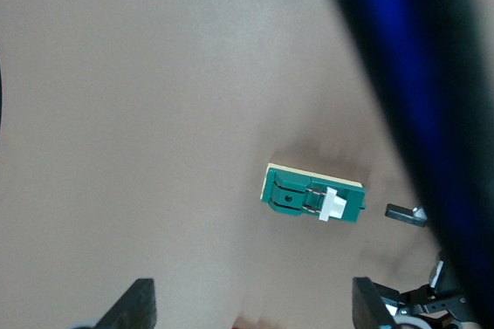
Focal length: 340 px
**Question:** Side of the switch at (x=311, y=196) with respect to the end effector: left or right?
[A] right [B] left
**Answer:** A

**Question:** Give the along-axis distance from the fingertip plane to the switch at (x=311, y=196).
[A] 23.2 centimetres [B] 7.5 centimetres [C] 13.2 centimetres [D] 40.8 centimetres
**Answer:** A

